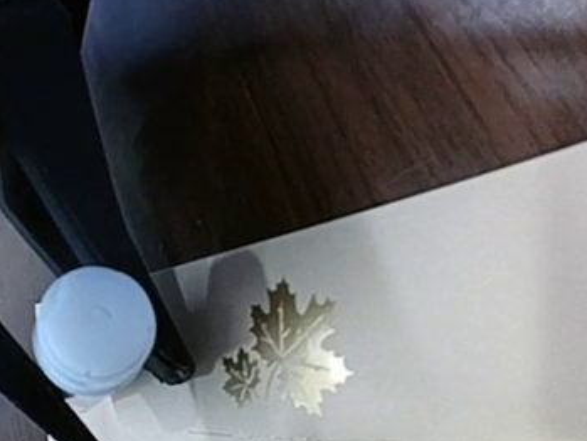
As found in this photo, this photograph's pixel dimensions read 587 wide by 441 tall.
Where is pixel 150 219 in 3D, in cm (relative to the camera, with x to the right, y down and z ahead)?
(-3.5, 0.0, 13.5)

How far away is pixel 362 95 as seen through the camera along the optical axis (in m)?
0.094

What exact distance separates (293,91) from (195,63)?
3.3cm

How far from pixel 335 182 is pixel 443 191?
0.069 ft

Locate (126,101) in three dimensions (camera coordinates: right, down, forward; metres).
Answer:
(-0.044, -0.032, 0.145)

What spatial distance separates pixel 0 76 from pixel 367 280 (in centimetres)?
7.1

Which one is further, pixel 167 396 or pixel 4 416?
pixel 4 416

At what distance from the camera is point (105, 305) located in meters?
0.078

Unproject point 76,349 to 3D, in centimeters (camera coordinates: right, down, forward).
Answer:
(-3.0, 1.8, 7.4)

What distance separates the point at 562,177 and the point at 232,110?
0.069m

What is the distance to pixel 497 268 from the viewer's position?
0.076 m

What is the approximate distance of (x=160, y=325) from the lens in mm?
104

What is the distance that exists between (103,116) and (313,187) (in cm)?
8.1

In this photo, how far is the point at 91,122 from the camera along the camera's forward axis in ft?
0.320

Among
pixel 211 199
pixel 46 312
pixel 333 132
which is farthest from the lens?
pixel 211 199

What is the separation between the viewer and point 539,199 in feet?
0.238

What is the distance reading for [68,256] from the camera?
0.406ft

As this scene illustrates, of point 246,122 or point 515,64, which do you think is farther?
point 246,122

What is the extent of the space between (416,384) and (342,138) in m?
0.042

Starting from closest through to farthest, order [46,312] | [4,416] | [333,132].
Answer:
1. [46,312]
2. [333,132]
3. [4,416]

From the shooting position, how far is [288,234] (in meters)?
0.105

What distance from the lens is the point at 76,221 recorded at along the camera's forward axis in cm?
9.4

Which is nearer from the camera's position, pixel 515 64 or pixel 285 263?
pixel 515 64
